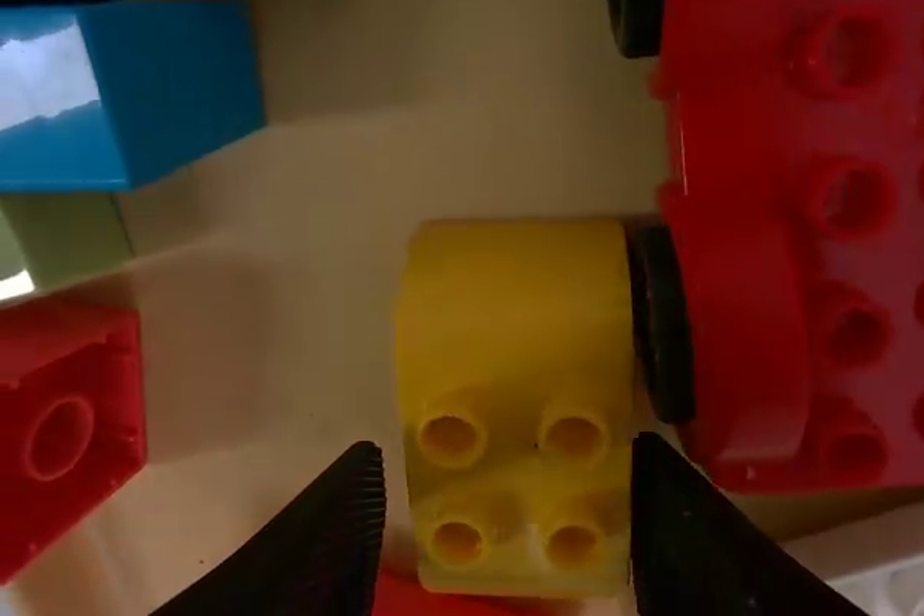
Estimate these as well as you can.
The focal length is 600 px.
Hand placement for shoving the white block seen at (x=921, y=578) away from the gripper: right or left side of it, from the camera's view?
left
If each object's y is its pixel distance from the top edge of the image, which is nearer zero, the yellow block seen at (x=513, y=341) or the white block seen at (x=921, y=578)?
the yellow block
If the camera image is displayed rotated a half-turn, which side, left or right, would the blue block seen at (x=175, y=88) be on relative to the yellow block seen at (x=513, y=341)?
right
From the camera's spot, on which side of the white block seen at (x=921, y=578) should I tell someone to look for the red block seen at (x=60, y=433), left or right?
left
Ranked by vertical place in the image, with rank 1 nearest the top edge, which of the red block seen at (x=60, y=433) or the blue block seen at (x=175, y=88) has the higher-numbered rank?
the red block
After a quarter turn to the left, which edge would the red block seen at (x=60, y=433) be closer to, the top or bottom?
bottom
